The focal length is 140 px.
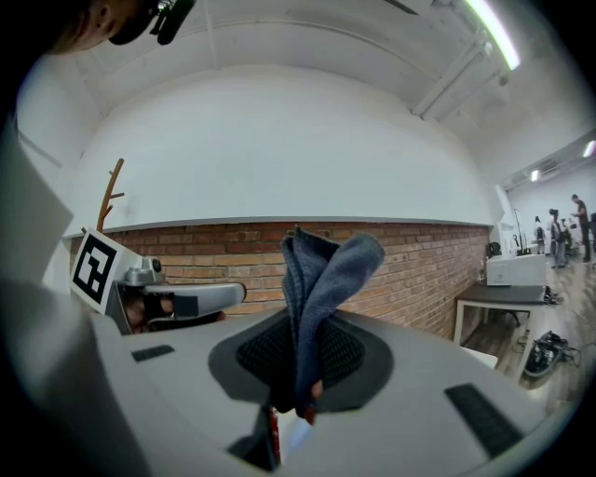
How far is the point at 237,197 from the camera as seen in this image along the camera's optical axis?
55.9cm

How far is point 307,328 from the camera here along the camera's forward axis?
0.275ft

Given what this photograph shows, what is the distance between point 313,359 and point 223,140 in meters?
0.907

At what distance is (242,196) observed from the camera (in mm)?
564

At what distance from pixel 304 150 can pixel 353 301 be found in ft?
2.745

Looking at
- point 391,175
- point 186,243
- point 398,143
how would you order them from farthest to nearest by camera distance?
point 398,143
point 391,175
point 186,243

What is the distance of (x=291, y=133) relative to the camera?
0.670 meters

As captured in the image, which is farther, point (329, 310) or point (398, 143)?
point (398, 143)

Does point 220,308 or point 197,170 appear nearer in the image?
point 220,308

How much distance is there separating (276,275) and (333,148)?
0.739 meters

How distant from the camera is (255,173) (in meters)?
0.593

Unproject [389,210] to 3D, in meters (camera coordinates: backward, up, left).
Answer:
(-0.676, 0.150, -0.468)

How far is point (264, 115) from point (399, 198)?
36.61 inches

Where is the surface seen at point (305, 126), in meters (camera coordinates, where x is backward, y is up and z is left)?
(-0.698, 0.654, -0.023)

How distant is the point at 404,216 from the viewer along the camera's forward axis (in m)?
0.689

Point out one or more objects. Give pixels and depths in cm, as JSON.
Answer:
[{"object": "dark blue fabric", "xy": [321, 271], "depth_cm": 10.1}]

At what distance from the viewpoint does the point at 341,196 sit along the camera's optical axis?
0.639 meters

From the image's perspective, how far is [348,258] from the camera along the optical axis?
101mm
